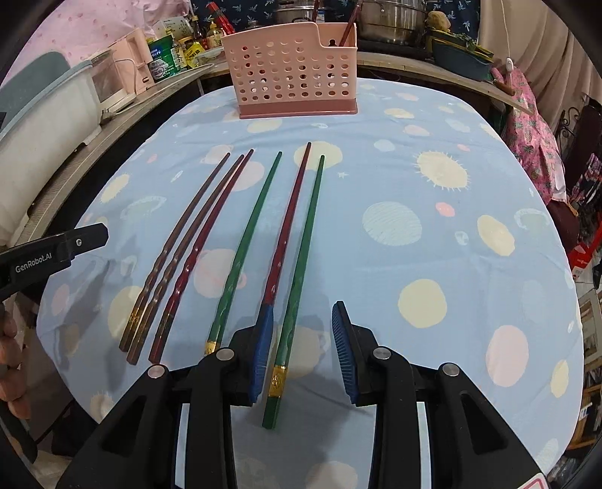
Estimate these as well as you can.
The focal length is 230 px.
The distance from the camera to the point at 265,402 is 11.5 cm.
Going straight from the point at 427,145 to the point at 438,99 covers 25.5 cm.
The point at 427,145 is at a depth of 23.5 cm.
The distance from the camera to the point at 438,99 is 34.6 cm.
The distance between the lens and the point at 356,409 is 10.8 cm.
